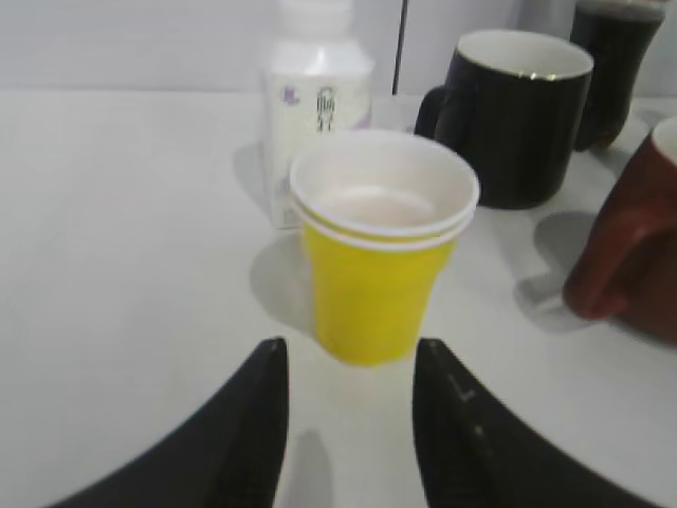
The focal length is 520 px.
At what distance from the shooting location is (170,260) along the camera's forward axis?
276 mm

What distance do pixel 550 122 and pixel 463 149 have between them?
0.05 metres

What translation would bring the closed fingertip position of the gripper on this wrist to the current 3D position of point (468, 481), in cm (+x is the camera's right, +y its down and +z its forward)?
(1.6, 0.4, -4.5)

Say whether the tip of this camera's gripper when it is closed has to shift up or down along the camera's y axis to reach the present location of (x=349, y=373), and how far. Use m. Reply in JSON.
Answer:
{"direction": "down", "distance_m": 0.027}

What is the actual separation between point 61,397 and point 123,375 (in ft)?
0.08

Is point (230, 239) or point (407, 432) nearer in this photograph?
point (407, 432)

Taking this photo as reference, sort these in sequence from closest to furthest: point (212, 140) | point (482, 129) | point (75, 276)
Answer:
point (75, 276) < point (482, 129) < point (212, 140)

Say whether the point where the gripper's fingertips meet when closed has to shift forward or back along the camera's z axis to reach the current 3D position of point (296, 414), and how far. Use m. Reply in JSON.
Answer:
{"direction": "forward", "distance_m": 0.086}

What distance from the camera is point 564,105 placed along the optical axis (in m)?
0.30

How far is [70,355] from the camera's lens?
22.4 centimetres

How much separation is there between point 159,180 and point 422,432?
27.6cm

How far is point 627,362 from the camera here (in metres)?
0.24

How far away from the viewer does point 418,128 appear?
30.5 cm

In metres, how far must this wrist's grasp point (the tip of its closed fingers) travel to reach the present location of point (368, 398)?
0.10

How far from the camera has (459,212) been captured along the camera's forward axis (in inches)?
7.28

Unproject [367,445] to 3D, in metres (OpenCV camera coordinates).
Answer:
(0.011, 0.079, 0.197)

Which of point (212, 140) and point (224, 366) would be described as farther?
point (212, 140)

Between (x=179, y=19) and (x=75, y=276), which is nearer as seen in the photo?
(x=75, y=276)

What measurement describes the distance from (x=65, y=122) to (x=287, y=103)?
8.88 inches

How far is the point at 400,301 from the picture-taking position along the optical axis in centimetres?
19.8

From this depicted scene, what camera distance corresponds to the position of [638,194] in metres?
0.23

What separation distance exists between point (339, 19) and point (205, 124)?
0.19 m

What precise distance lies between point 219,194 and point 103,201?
6.8 centimetres

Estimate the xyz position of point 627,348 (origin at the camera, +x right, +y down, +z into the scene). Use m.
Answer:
(0.134, 0.052, 0.243)

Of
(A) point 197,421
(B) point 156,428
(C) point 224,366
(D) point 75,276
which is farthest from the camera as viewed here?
(D) point 75,276

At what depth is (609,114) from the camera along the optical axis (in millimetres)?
387

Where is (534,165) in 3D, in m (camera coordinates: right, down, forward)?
(0.118, -0.042, 0.315)
